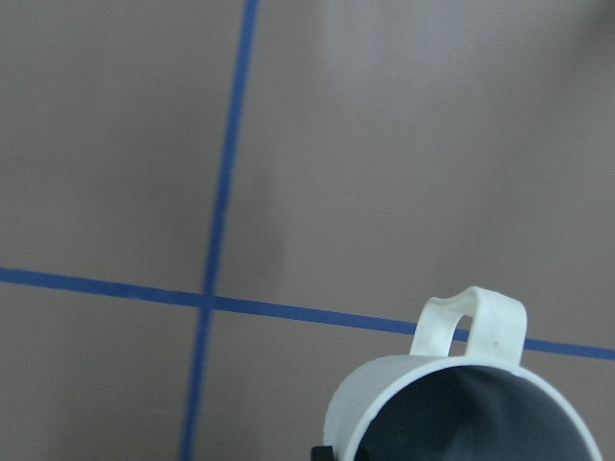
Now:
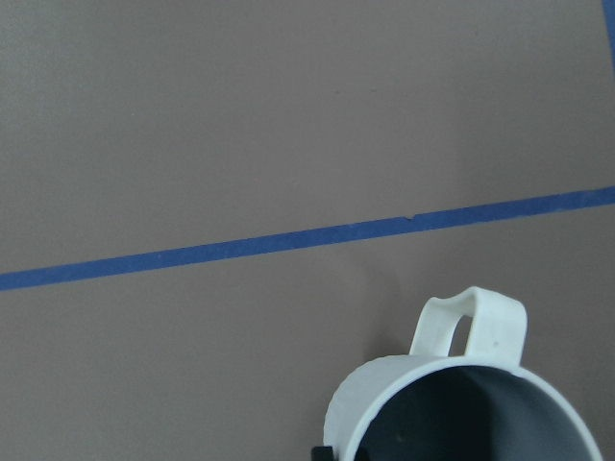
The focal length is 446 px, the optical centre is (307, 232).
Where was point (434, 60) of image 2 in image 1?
[74, 151]
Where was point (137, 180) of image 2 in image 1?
out of view
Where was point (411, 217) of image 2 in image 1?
[6, 268]
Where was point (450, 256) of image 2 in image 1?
[27, 309]
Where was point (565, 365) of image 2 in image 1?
[92, 419]
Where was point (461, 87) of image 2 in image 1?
[88, 180]
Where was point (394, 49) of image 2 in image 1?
[43, 130]
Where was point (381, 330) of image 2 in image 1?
out of view
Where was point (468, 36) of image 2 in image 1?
[108, 143]
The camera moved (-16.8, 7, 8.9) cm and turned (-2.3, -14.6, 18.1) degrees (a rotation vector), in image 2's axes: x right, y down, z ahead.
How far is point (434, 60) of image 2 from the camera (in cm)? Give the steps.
Same point in image 1: (74, 151)
Lens distortion: small
Without the rotation = (74, 151) rotated by (2.3, 14.6, -18.1) degrees = (187, 194)
Shift in x = 187 − 434 = -247 px
Pixels from centre = 187 − 307 = -120 px
Depth = (focal length × move right − pixels from centre × move ahead) / shift = (446 × (-16.8) − (-120) × 8.9) / (-247) = (-7492.8 − (-1068)) / (-247) = -6424.8 / (-247) = 26.0 cm
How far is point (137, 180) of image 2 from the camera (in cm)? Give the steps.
Same point in image 1: out of view, so can't triangulate
Depth by eye ≈ 26.5 cm
